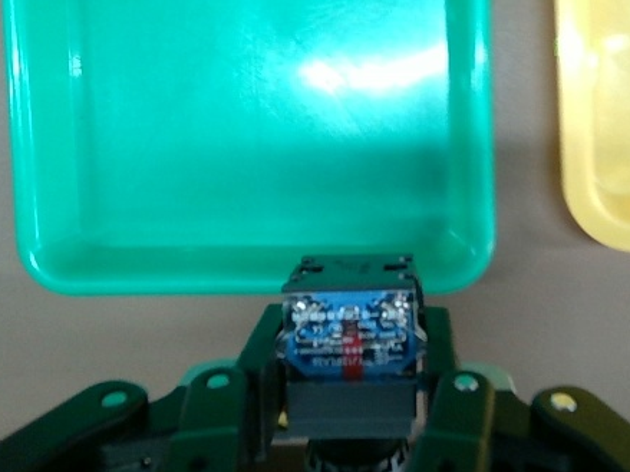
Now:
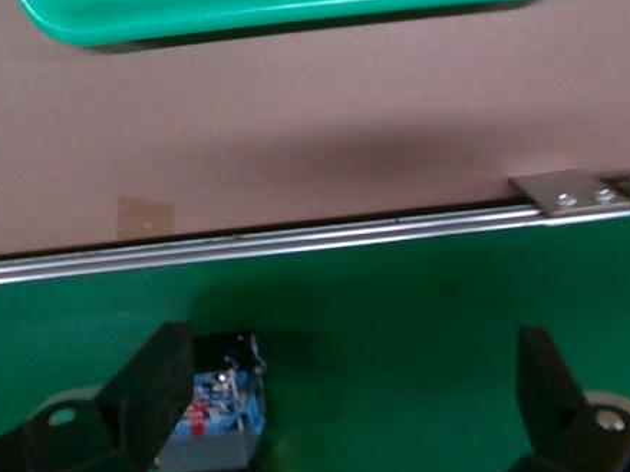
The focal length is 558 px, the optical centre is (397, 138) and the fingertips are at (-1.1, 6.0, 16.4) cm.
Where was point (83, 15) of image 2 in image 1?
[73, 268]
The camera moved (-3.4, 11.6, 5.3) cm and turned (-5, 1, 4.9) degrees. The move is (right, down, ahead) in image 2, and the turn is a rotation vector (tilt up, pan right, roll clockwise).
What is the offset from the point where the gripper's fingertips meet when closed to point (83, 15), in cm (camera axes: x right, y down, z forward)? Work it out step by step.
In image 1: (73, 268)
Lens distortion: small
Without the rotation = (73, 268) rotated by (5, -1, -4.9) degrees = (76, 246)
Disparity in y = 246 − 15 = 231 px
Pixels from centre = 246 − 138 = 108 px
Depth = (focal length × move down − pixels from centre × move ahead) / disparity = (558 × 11.6 − 108 × 5.3) / 231 = (6472.8 − 572.4) / 231 = 5900.4 / 231 = 25.5 cm
Right of the camera ≈ -14.5 cm
Down from the camera ≈ -5.7 cm
From the fingertips = (right, down, depth) − fingertips = (-14.5, -5.7, 25.5) − (-1.1, 6.0, 16.4) = (-13.4, -11.7, 9.1) cm
If I closed now, would that point be between the fingertips? no
